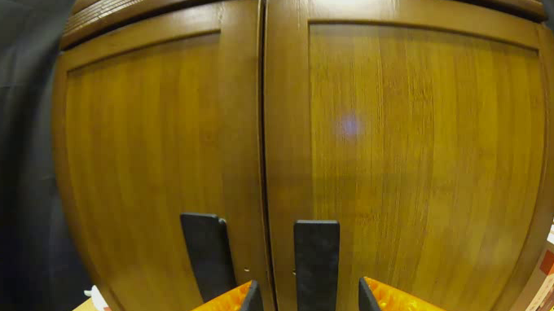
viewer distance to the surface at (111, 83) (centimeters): 22.1
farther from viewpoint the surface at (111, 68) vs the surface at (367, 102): surface at (111, 68)
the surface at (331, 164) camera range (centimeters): 19.3
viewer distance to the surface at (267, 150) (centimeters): 20.0
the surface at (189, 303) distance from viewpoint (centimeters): 24.5
